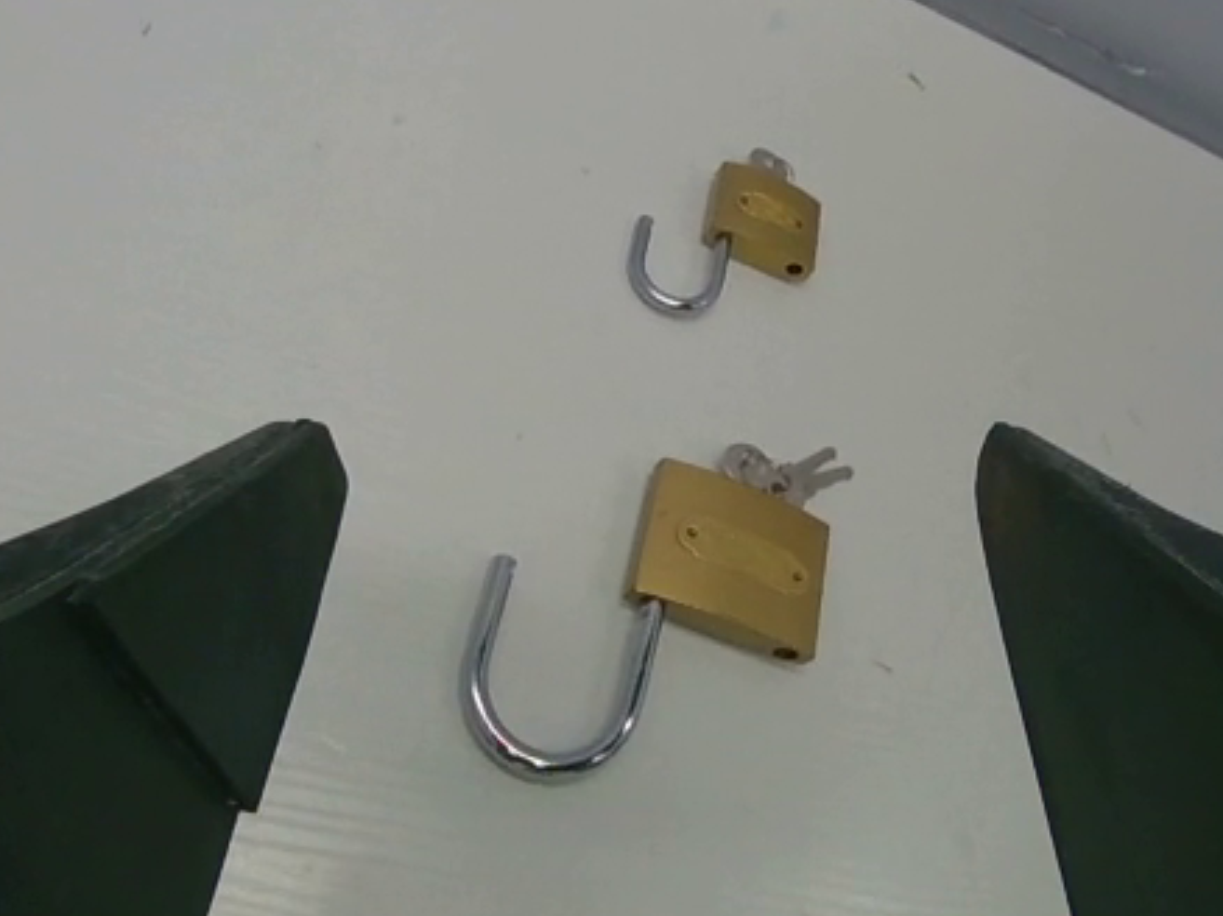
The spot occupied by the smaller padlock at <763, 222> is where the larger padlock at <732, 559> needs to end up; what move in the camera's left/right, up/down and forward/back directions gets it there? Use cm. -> 1.7 to the right, 11.9 up, 9.4 forward
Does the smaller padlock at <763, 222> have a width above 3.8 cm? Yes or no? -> yes
